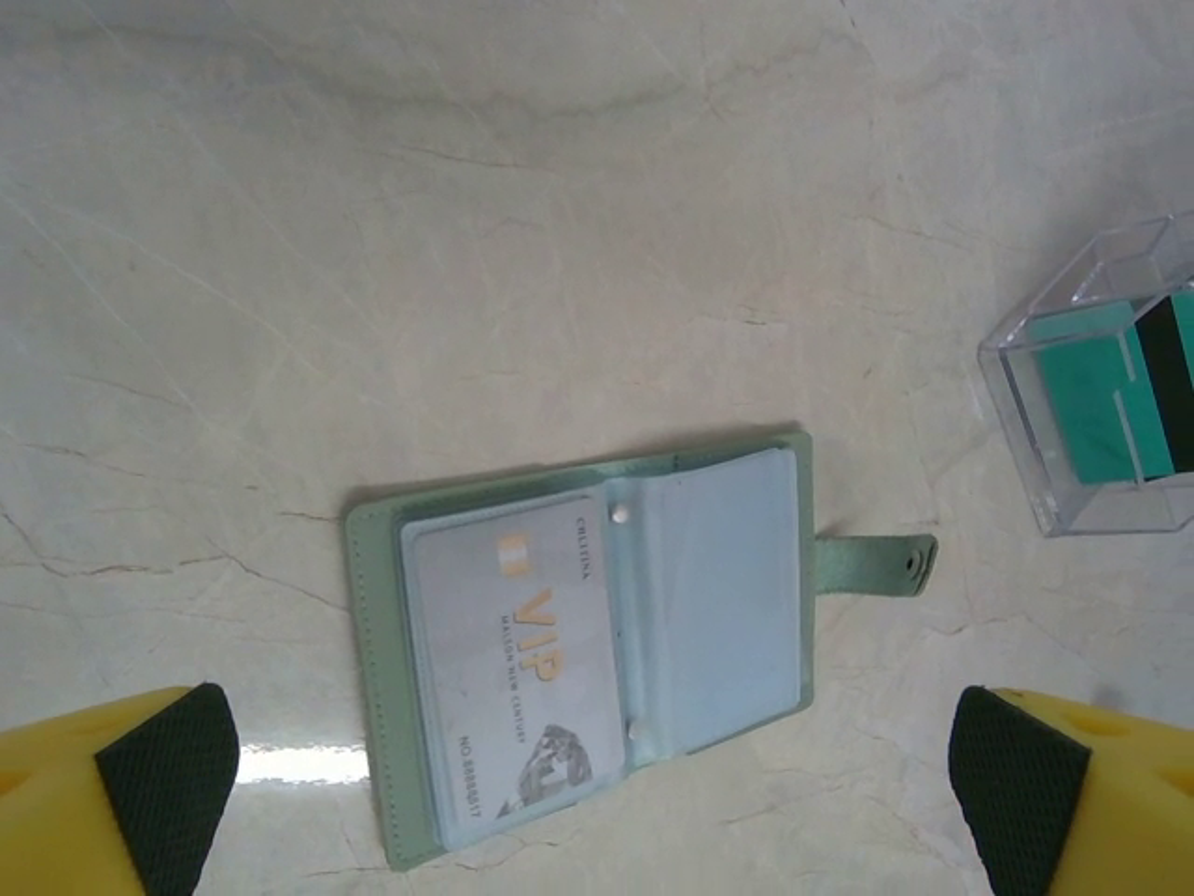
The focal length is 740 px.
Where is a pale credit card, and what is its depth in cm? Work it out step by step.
Location: (515, 652)
Edge pixels: (423, 682), (613, 656)
Span in the image = √((613 - 423)² + (682 - 656)²) = 192 px
Physical span ≈ 5.7 cm
Depth = focal length × physical span / span in the image = 740 × 5.7 / 192 = 22.0 cm
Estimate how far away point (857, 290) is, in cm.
26.4
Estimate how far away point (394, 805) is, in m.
0.20
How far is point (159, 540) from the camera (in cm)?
17.0
